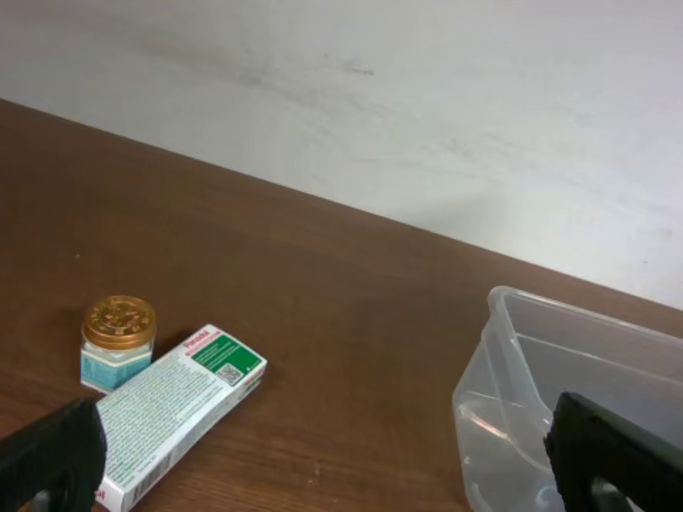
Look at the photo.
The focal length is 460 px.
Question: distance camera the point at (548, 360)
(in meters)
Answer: 0.350

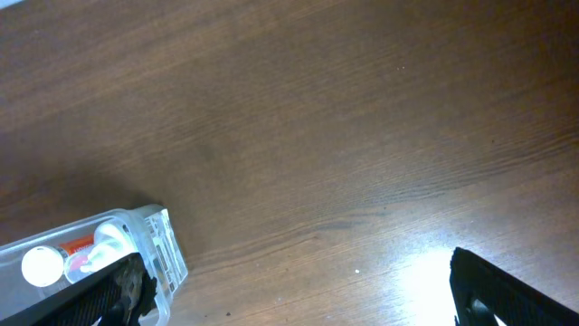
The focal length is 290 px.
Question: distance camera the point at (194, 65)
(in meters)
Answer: 0.380

